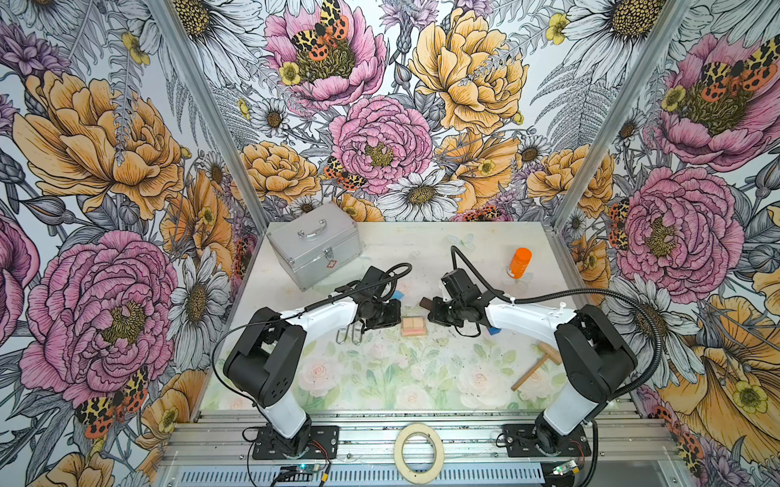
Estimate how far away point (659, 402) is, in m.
0.81
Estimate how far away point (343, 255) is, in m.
1.01
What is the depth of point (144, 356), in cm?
68.0
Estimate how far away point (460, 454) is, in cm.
75.0
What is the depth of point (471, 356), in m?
0.90
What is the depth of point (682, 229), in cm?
74.3
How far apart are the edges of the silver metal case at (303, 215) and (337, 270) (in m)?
0.21
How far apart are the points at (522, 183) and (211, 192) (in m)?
1.04
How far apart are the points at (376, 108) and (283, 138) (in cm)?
31.5
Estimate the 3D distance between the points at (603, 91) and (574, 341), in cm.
80.2
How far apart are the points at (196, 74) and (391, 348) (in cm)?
91.2
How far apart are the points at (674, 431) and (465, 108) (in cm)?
101.5
